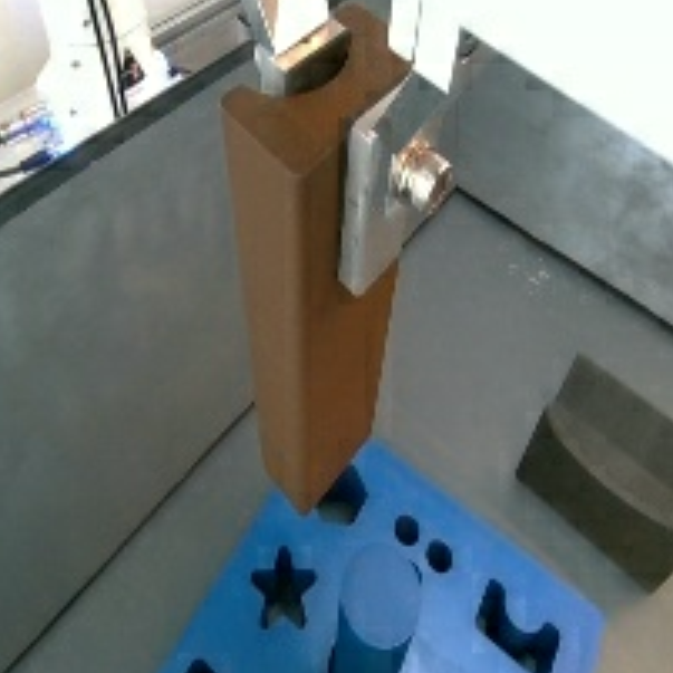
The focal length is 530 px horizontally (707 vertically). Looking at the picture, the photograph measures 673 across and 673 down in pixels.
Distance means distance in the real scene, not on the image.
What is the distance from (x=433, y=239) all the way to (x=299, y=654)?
399 millimetres

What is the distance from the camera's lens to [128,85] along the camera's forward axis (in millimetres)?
575

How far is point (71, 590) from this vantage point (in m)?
0.392

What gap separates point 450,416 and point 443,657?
0.621ft

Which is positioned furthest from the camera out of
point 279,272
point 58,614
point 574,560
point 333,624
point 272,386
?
point 574,560

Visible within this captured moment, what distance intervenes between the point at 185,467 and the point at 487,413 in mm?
281

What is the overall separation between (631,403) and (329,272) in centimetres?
42.8

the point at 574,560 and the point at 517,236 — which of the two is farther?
the point at 517,236

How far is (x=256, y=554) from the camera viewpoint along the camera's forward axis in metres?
0.373

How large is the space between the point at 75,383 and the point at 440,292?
373mm

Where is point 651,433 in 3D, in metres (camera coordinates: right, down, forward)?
(0.274, 0.064, 0.474)

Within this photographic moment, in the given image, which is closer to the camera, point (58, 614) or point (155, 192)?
point (58, 614)

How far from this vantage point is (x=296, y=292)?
144mm

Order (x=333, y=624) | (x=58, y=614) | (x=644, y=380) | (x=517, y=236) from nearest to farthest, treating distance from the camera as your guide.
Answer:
(x=333, y=624)
(x=58, y=614)
(x=644, y=380)
(x=517, y=236)

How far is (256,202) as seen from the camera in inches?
5.29

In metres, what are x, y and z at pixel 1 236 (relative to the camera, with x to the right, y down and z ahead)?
(-0.248, -0.056, 0.369)

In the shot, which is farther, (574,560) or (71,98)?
(71,98)

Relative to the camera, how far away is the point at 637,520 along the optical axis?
40.4 cm

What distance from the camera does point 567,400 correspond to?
1.658 feet

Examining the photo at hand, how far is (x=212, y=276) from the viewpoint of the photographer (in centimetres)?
46.8

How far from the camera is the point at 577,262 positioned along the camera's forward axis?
23.71 inches

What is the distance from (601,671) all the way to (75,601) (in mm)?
400

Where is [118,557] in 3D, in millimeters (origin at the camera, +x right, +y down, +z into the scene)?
(-178, 135, 415)
